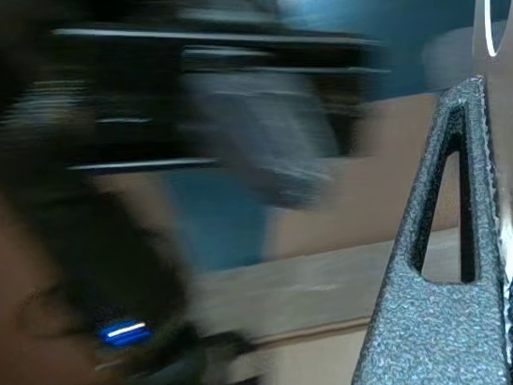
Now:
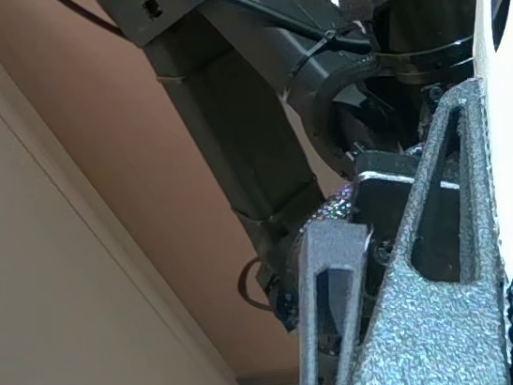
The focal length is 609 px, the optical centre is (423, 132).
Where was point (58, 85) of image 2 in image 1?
out of view
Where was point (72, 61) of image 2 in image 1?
out of view
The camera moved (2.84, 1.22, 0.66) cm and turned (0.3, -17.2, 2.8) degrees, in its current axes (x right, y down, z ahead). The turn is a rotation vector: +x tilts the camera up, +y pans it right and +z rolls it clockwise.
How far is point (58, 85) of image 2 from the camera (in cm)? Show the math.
Same point in image 1: out of view, so can't triangulate
Estimated depth ≈ 100.3 cm
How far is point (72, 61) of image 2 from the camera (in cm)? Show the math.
Same point in image 1: out of view, so can't triangulate
Estimated depth ≈ 97.6 cm
